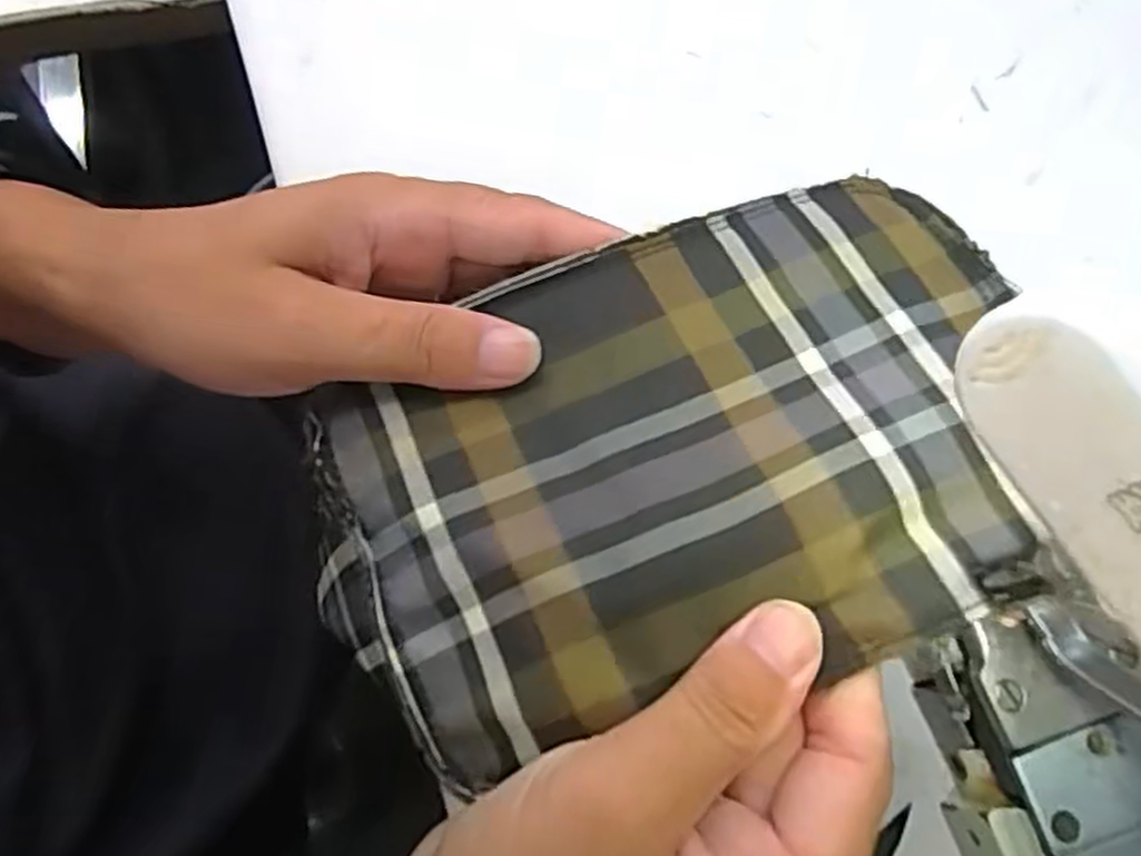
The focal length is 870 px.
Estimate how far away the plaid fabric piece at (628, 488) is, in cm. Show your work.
Opposite edges: (321, 516), (1011, 295)
Actual span ≈ 19.4 cm
Span in pixels = √((1011 − 321)² + (516 − 295)²) = 725 px
Depth = focal length × actual span ÷ span in pixels = 870 × 19.4 ÷ 725 = 23.3 cm
